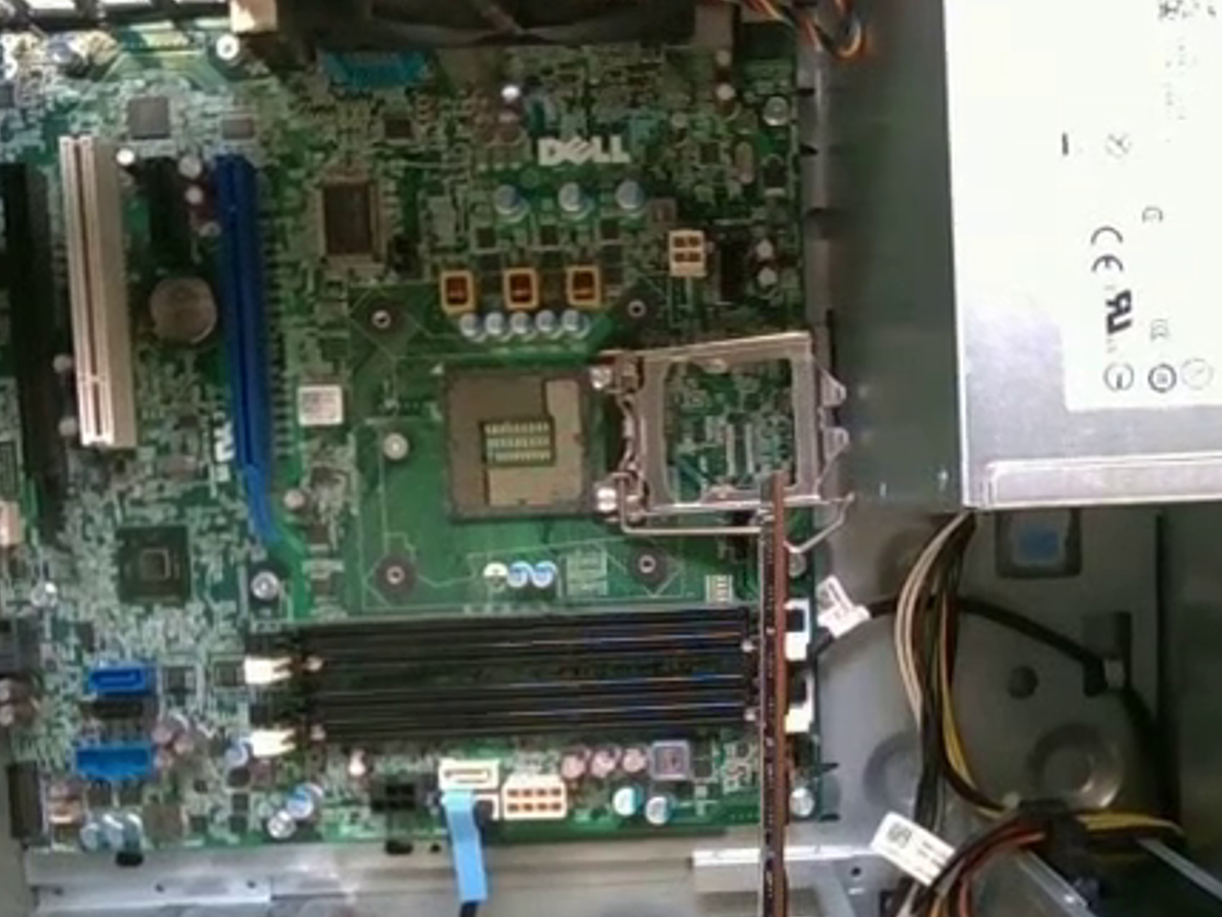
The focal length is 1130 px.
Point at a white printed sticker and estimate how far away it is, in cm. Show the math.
Position in the image: (910, 847)
Edge pixels: (879, 826), (941, 867)
Size in the image = √((941 - 879)² + (867 - 826)²) = 74 px
Real size ≈ 2.0 cm
Depth = focal length × real size / size in the image = 1130 × 2.0 / 74 = 30.5 cm
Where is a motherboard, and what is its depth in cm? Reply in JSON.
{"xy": [403, 377], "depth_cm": 33.2}
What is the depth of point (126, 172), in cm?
32.3
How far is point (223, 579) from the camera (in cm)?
33.5
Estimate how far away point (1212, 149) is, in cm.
19.0
